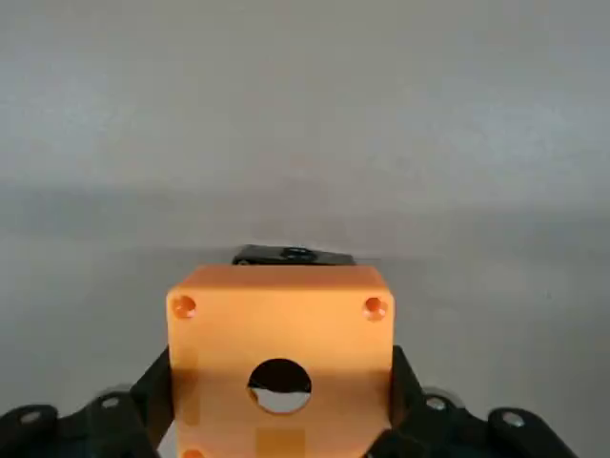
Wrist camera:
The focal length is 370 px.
[request] How far away from the fingertips is the orange button box at 279,358? Tell me briefly.
[reply] 3.3 centimetres away.
